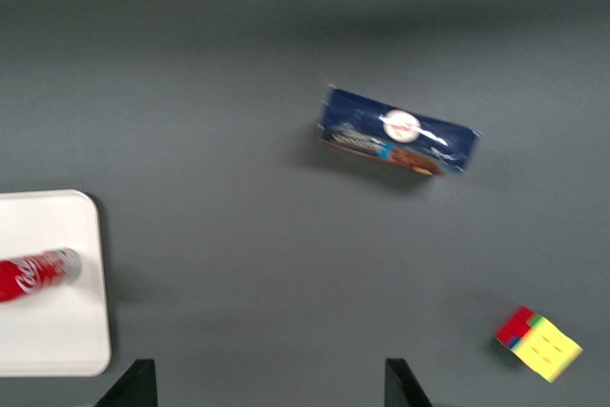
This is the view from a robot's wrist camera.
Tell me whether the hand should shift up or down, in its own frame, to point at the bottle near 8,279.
Down.
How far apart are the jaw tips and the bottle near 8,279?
About 0.41 m.
